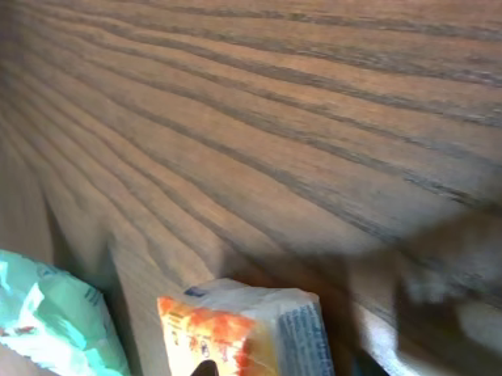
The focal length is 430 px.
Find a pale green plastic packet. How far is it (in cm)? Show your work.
Location: (46, 315)
Endpoints: (37, 362), (78, 280)
Apparent size = √((78 − 37)² + (362 − 280)²) = 92 px
Physical size ≈ 4.8 cm
Distance from the camera = focal length × physical size / apparent size = 430 × 4.8 / 92 = 22.4 cm
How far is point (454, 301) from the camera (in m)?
0.09
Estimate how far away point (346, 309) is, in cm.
10.9
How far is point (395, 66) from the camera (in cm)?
8.5
